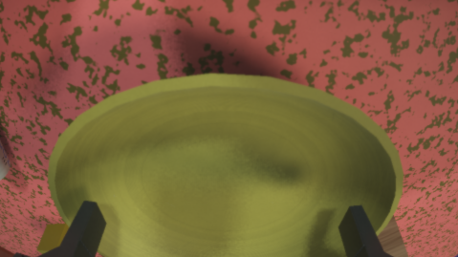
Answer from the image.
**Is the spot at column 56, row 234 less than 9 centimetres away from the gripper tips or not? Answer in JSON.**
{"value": false}

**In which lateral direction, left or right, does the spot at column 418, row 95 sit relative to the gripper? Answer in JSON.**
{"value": "right"}

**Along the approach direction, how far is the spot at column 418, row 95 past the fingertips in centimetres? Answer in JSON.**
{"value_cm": 2.1}

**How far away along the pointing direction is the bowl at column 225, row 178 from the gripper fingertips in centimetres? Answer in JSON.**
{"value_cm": 2.1}

